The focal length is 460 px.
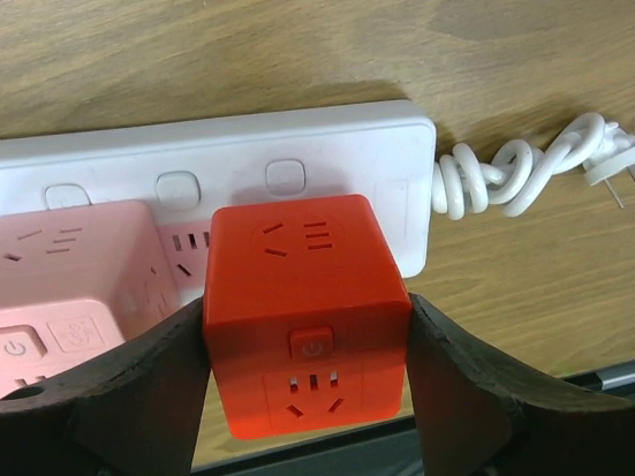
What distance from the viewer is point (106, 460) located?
0.255ft

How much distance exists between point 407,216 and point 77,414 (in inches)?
6.08

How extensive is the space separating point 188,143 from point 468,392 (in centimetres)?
13.8

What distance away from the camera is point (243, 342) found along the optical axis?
0.411 feet

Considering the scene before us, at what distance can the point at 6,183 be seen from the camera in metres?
0.17

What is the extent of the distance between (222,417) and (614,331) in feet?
0.90

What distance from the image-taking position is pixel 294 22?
7.05 inches

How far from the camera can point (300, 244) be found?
0.14 m

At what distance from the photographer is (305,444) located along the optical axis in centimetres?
33.0

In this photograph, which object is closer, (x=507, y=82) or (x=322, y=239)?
(x=322, y=239)

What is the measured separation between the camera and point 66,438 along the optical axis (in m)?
0.07

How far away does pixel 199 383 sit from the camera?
0.13 meters

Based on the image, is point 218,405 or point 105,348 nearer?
point 105,348

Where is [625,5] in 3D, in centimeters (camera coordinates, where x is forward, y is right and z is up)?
(19.1, 13.1, 9.9)

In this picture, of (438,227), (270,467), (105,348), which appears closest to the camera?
(105,348)

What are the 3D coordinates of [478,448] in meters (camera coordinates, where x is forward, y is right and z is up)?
(0.073, 0.026, -0.034)

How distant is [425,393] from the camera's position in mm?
114

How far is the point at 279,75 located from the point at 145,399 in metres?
0.14

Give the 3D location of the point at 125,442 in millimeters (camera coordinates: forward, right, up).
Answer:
(85, -36, -38)

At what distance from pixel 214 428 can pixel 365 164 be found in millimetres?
217

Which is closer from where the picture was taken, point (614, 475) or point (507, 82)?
point (614, 475)

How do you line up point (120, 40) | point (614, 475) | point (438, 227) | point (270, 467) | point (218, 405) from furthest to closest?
point (270, 467)
point (218, 405)
point (438, 227)
point (120, 40)
point (614, 475)

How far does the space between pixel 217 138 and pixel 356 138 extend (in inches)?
2.12
